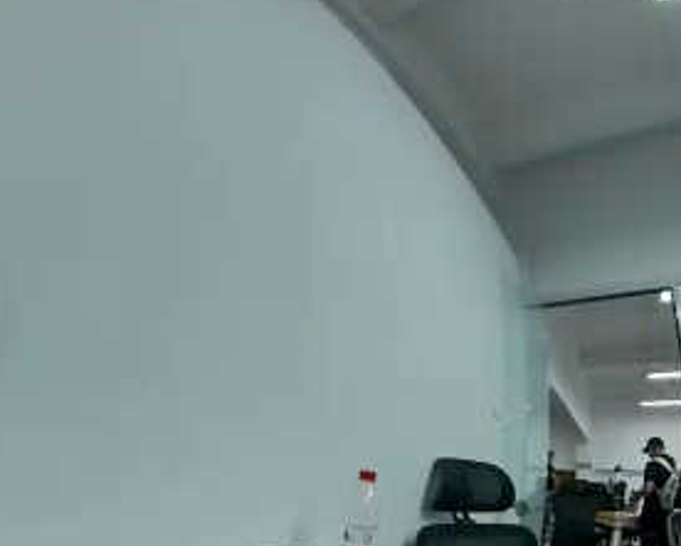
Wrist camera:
(1) What's the range from the camera to the spot at (344, 352) (cm)?
Solution: 85.1 cm.
(2) How far does the spot at (40, 109) sit from the spot at (75, 423) (cm)?
Solution: 47.2 cm.
(3) Checking: how far is the spot at (514, 534) from my camera right now (cm)?
Solution: 102.9 cm.
